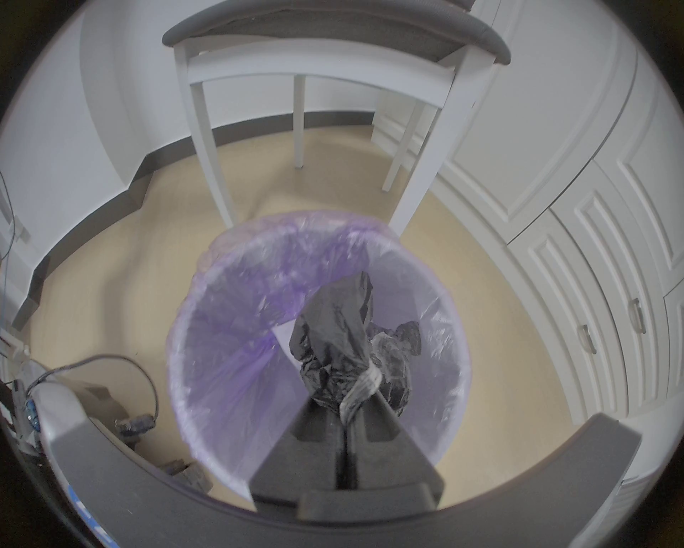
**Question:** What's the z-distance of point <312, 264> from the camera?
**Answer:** 18.1 cm from the camera.

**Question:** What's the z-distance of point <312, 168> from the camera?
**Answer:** 62.2 cm from the camera.

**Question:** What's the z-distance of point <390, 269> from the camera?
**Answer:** 17.8 cm from the camera.

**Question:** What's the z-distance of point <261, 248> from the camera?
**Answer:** 15.1 cm from the camera.

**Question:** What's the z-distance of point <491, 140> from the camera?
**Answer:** 37.1 cm from the camera.

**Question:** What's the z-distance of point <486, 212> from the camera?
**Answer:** 49.6 cm from the camera.

